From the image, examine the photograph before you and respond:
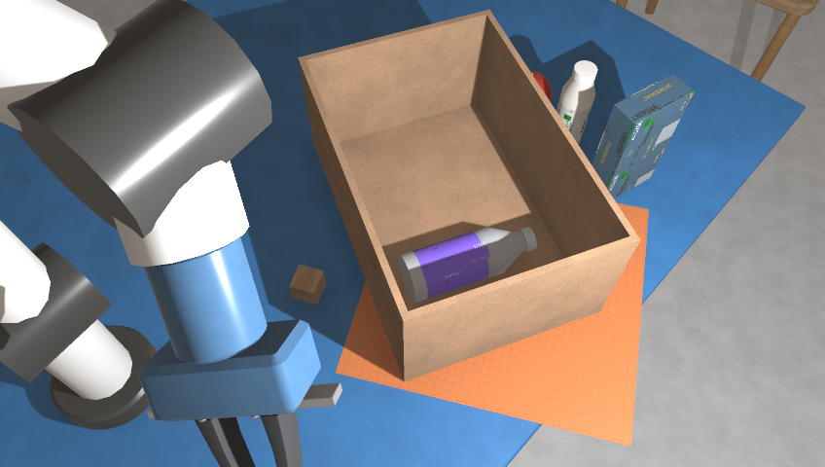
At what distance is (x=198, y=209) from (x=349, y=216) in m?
0.459

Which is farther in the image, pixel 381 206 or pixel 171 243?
pixel 381 206

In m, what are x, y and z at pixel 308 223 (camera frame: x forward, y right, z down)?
(0.888, -0.140, -0.014)

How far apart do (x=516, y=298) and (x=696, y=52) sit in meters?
0.635

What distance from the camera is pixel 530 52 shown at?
106.6 cm

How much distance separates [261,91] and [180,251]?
93mm

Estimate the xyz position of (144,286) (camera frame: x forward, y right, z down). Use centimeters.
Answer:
(83.6, -34.1, 6.7)

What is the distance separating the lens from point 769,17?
2098mm

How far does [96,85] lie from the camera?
30.3 centimetres

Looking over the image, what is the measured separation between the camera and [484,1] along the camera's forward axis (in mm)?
1132

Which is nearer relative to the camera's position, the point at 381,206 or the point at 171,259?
the point at 171,259

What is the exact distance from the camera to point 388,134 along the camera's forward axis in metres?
0.968

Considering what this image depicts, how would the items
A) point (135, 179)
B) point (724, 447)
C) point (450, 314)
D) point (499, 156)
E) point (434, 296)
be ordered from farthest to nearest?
point (724, 447) → point (499, 156) → point (434, 296) → point (450, 314) → point (135, 179)

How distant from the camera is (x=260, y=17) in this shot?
43.61 inches

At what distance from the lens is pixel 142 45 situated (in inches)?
12.48

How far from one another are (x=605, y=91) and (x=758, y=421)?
857mm

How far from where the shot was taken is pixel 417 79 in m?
0.912
